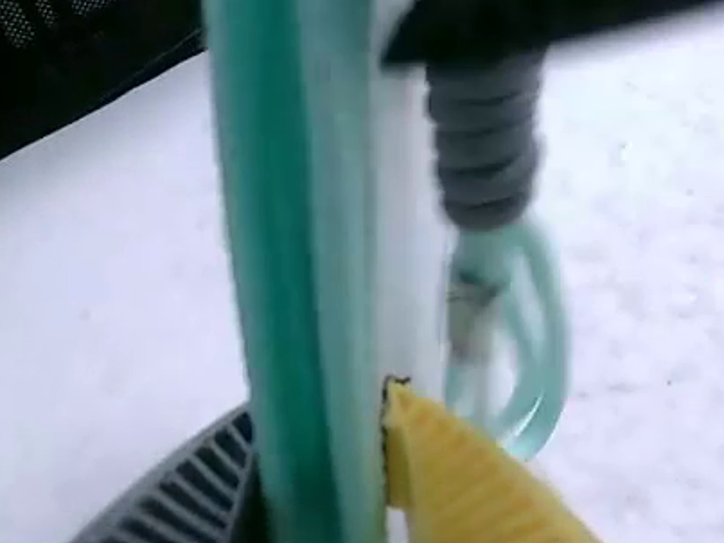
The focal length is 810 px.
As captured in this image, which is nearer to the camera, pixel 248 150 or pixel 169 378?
pixel 248 150

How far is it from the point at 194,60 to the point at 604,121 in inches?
10.25

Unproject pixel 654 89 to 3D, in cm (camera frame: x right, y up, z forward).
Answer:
(14.4, 9.0, 39.9)

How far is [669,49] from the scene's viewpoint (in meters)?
0.419

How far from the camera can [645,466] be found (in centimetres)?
26.4

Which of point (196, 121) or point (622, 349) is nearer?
point (622, 349)

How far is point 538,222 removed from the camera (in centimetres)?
34.5

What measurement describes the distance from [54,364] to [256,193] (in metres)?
0.286

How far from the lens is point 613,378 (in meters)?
0.289

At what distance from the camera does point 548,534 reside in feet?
0.317

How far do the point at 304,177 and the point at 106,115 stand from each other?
42.4 centimetres

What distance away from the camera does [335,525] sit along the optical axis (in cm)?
11.0

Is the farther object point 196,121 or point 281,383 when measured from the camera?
point 196,121

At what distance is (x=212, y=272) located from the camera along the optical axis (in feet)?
1.217

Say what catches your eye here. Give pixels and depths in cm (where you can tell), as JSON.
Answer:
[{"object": "pull cord", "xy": [489, 146]}, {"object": "teal pouch", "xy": [297, 166], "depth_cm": 9.5}]

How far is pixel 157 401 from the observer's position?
32.4cm

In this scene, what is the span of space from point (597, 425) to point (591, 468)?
0.017 metres

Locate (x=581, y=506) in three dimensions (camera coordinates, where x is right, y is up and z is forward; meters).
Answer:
(0.069, -0.074, 0.258)
